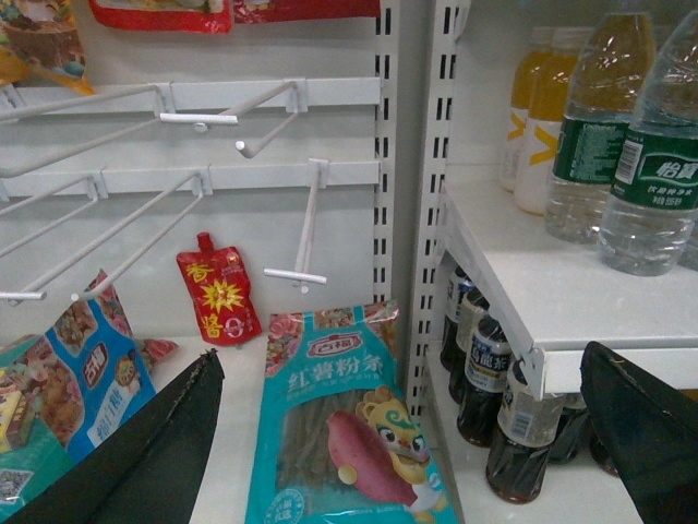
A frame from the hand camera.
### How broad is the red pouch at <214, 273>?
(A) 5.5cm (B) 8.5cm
B

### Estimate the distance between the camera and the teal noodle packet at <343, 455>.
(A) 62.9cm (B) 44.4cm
B

